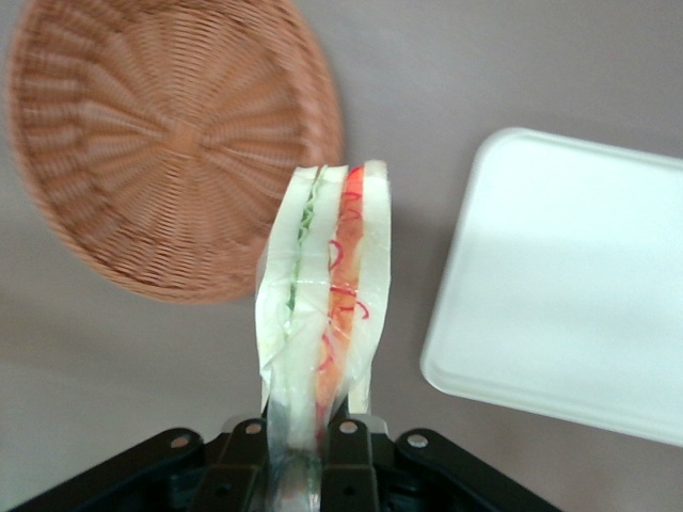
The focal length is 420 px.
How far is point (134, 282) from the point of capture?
0.390 m

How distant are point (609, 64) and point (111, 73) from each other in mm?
435

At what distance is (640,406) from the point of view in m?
0.422

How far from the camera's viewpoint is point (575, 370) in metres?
0.418

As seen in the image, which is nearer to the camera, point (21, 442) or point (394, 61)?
point (394, 61)

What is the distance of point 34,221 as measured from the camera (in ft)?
1.435

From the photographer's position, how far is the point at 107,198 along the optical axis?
40.9cm

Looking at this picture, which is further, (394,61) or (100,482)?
(394,61)

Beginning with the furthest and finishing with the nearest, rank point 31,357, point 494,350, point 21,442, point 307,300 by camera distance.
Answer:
point 21,442 > point 31,357 > point 494,350 > point 307,300

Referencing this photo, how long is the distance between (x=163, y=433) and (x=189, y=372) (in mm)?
390

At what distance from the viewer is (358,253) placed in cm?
14.6

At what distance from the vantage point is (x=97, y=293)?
454mm

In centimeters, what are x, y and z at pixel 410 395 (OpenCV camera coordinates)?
(7.1, 14.5, 44.8)

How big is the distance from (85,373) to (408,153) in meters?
0.444

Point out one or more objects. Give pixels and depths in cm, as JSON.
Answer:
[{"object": "sandwich", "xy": [326, 289], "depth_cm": 13.8}, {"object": "basket", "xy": [160, 140], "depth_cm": 38.8}]

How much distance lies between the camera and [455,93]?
361mm

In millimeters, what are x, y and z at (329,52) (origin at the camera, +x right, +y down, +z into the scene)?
(-13, -183, 361)

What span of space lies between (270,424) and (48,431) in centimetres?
55.2
